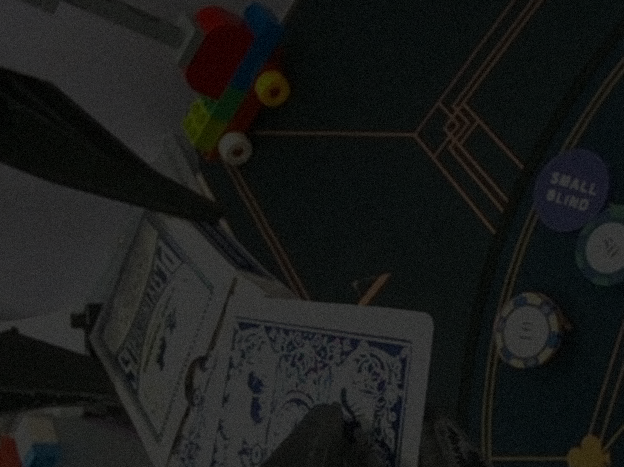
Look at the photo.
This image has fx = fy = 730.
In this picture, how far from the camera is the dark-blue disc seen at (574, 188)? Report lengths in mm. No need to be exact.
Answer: 409 millimetres
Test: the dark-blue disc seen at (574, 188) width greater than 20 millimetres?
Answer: yes
